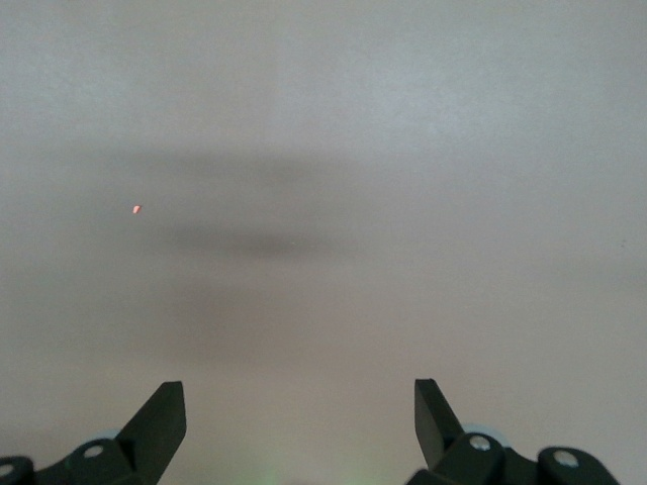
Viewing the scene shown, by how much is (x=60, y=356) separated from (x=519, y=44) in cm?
79.8

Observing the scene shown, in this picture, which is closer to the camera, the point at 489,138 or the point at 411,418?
the point at 489,138

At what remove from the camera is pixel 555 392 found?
58.4cm

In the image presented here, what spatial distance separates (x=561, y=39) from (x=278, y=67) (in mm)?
339

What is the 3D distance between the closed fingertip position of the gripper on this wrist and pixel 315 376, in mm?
464

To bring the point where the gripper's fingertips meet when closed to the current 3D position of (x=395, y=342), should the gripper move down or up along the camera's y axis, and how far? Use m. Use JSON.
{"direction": "down", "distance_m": 0.085}

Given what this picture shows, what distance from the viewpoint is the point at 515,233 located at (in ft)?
1.716

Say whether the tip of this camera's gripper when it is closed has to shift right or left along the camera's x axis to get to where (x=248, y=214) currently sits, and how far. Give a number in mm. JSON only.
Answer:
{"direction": "left", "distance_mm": 97}

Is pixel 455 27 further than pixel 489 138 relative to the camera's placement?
No

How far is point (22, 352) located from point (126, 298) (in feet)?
0.707

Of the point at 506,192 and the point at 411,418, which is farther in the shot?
the point at 411,418

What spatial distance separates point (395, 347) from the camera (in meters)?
0.581

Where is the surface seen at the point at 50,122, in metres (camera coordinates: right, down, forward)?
(-0.373, -0.164, 0.524)

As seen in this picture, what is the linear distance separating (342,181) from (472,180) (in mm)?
170

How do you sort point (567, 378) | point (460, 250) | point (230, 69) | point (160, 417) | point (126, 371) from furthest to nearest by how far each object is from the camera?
point (126, 371), point (567, 378), point (460, 250), point (230, 69), point (160, 417)

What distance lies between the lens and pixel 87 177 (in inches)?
21.32

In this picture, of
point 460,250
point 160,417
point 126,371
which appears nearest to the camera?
point 160,417

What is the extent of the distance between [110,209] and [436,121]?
0.461 metres

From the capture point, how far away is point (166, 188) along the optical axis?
0.539 m

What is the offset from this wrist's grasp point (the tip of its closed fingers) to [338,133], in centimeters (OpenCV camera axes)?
(2.6, -20.2, 34.0)

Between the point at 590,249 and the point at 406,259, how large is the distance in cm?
24.6

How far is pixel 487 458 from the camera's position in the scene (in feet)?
0.321

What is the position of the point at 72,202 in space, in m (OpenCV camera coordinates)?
(-0.362, -0.059, 0.553)

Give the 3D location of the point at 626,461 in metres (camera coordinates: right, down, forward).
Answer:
(0.470, 0.340, 0.609)

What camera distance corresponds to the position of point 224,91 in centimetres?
49.8

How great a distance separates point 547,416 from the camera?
59.6 cm

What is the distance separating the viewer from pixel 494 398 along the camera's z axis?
59.4cm
